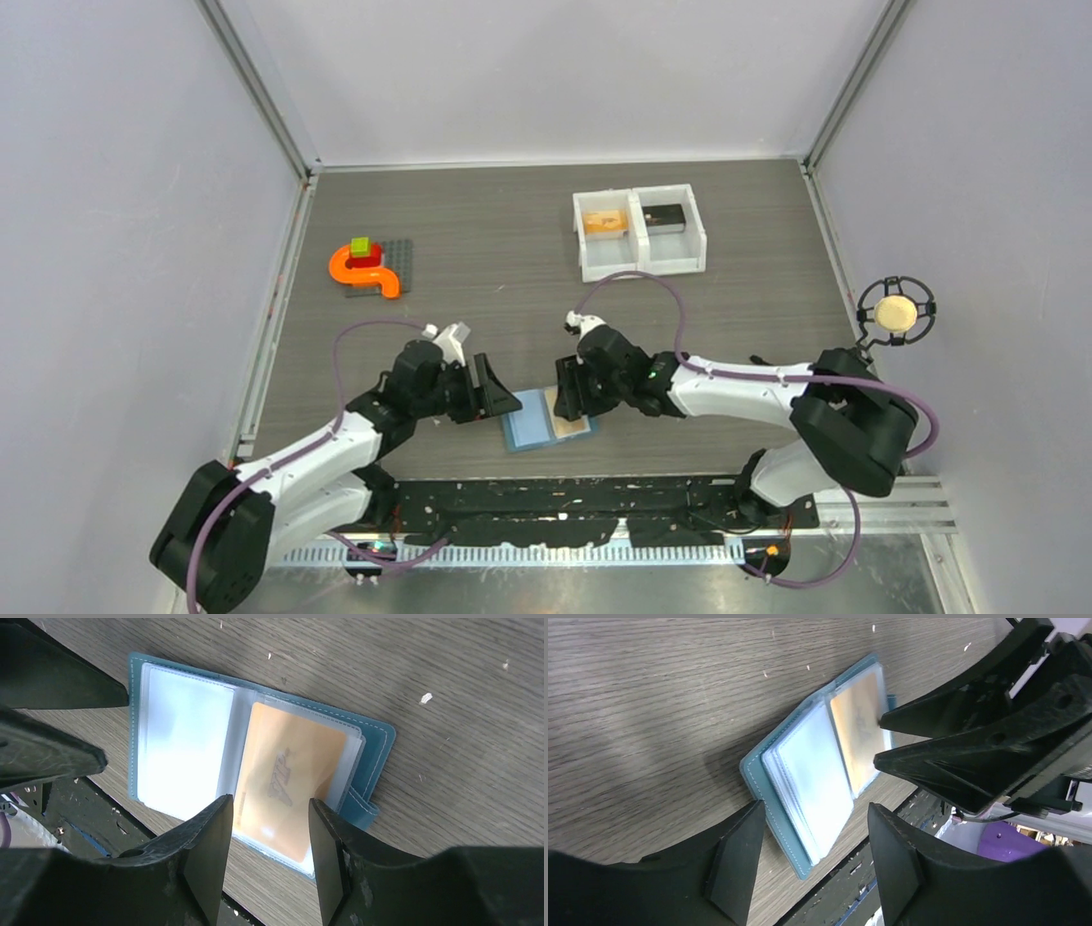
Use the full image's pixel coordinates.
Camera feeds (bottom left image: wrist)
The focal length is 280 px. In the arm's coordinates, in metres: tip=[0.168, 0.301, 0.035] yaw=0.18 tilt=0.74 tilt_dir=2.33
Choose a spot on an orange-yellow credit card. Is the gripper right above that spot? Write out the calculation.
Orange-yellow credit card: pixel (288, 775)
Going straight down, the gripper lands at: (276, 797)
Error right in the picture: about 0.007 m
Error up in the picture: about 0.015 m
Picture right, in the arm's axes = (cos(yaw), sin(yaw)) = (cos(0.18), sin(0.18)) = (0.984, 0.179)
Picture up, in the arm's axes = (-sin(yaw), cos(yaw)) = (-0.179, 0.984)
Move = error right * picture right + error up * picture up = 0.007 * (0.984, 0.179) + 0.015 * (-0.179, 0.984) = (0.004, 0.016) m
Target = tip + move = (0.168, 0.301) + (0.004, 0.016) = (0.172, 0.317) m
Distance to move = sqrt(0.004^2 + 0.016^2) = 0.016 m
Lined up (within 0.02 m)? 0.016 < 0.02, so yes
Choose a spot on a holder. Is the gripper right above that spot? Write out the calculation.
Holder: pixel (182, 733)
Going straight down, the gripper lands at: (276, 797)
Error right in the picture: about -0.062 m
Error up in the picture: about 0.034 m
Picture right, in the arm's axes = (cos(yaw), sin(yaw)) = (cos(0.18), sin(0.18)) = (0.984, 0.179)
Picture up, in the arm's axes = (-sin(yaw), cos(yaw)) = (-0.179, 0.984)
Move = error right * picture right + error up * picture up = -0.062 * (0.984, 0.179) + 0.034 * (-0.179, 0.984) = (-0.067, 0.022) m
Target = tip + move = (0.168, 0.301) + (-0.067, 0.022) = (0.101, 0.323) m
Distance to move = sqrt((-0.067)^2 + 0.022^2) = 0.071 m
Lined up (within 0.02 m)? 0.071 >= 0.02, so no
